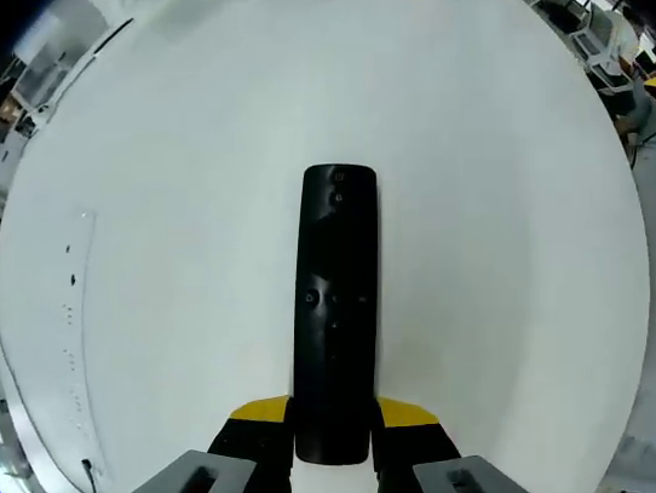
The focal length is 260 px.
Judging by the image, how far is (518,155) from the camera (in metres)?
0.140

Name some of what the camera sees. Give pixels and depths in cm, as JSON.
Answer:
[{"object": "white bench", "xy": [153, 225], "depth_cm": 14.1}]

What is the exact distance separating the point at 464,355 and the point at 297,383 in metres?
0.091

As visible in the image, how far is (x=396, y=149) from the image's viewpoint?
0.142 metres

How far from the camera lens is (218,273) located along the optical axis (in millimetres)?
133

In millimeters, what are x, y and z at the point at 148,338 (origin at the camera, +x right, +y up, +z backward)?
(-117, -56, -127)

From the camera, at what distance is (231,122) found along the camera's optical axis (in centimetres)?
15.2

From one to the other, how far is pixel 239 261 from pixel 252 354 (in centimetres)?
5.1

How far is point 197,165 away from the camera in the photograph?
147mm

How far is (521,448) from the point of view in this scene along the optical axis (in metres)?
0.098

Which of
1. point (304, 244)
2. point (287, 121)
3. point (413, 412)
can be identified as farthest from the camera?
point (287, 121)

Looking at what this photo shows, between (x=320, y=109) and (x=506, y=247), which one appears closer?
(x=506, y=247)

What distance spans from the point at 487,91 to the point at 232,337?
0.256m

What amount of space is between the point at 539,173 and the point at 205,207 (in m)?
0.231

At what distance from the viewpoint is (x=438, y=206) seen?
0.134 metres

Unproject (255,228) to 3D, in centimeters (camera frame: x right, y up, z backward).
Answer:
(-3.9, 1.0, -13.6)

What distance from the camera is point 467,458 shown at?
4.7 centimetres
